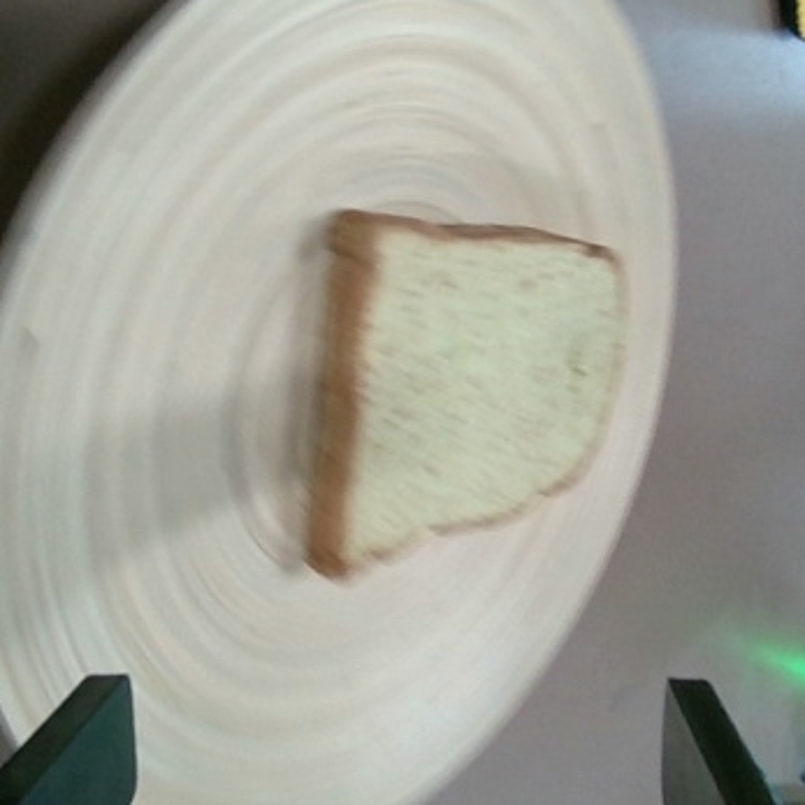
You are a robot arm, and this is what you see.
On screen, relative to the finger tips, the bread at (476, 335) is higher.
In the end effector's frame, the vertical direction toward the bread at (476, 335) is up.
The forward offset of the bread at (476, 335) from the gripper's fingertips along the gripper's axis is 158 mm.
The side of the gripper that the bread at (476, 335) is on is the right.
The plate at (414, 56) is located 196 mm from the end effector's fingertips.
